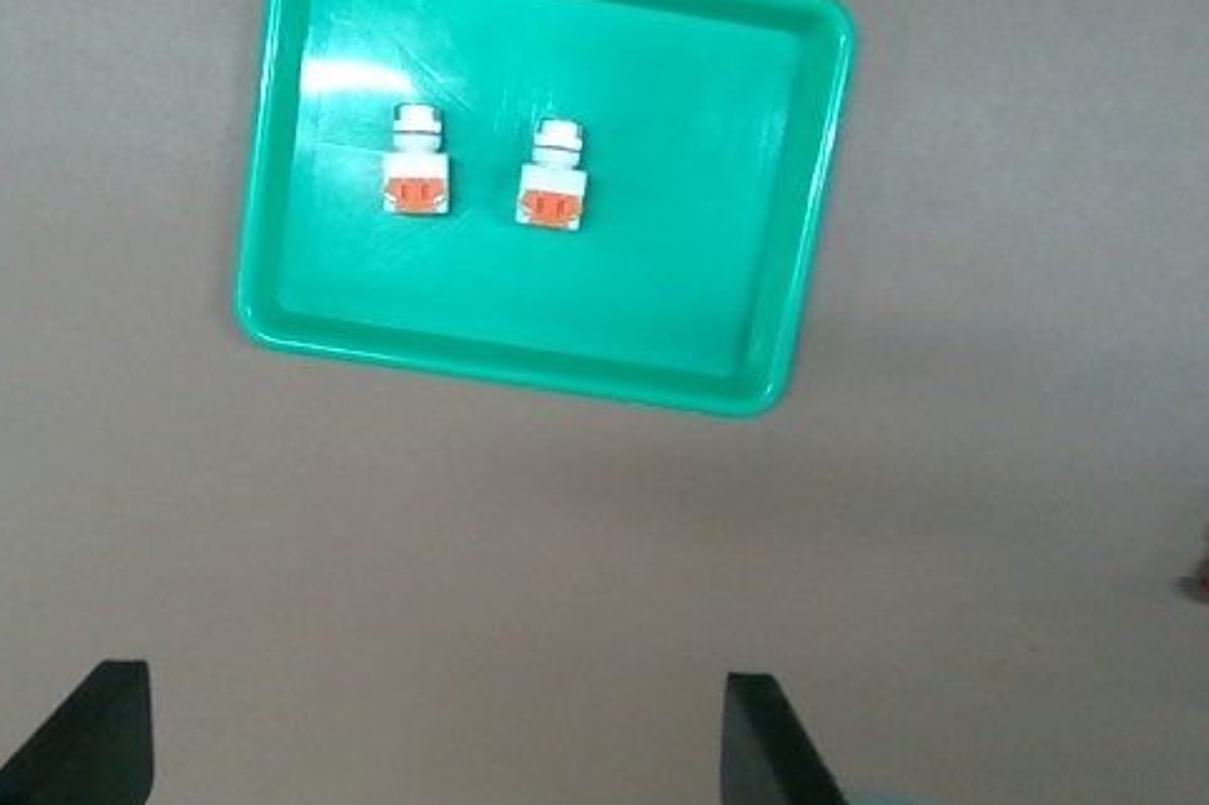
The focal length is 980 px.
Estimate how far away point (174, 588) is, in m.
0.637
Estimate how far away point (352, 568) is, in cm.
63.7
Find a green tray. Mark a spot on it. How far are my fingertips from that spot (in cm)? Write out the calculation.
Where the fingertips would meet: at (438, 729), depth: about 16.4 cm
Green tray: at (706, 81), depth: about 58.4 cm
Ahead = object depth - fingertip depth = 58.4 - 16.4 = 42.0 cm
Right of the fingertips: about 13.5 cm
Down from the fingertips: about -23.1 cm
Distance = sqrt(ahead^2 + right^2 + down^2) = sqrt(42.0^2 + 13.5^2 + (-23.1)^2) = 49.8 cm
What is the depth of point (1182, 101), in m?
0.592
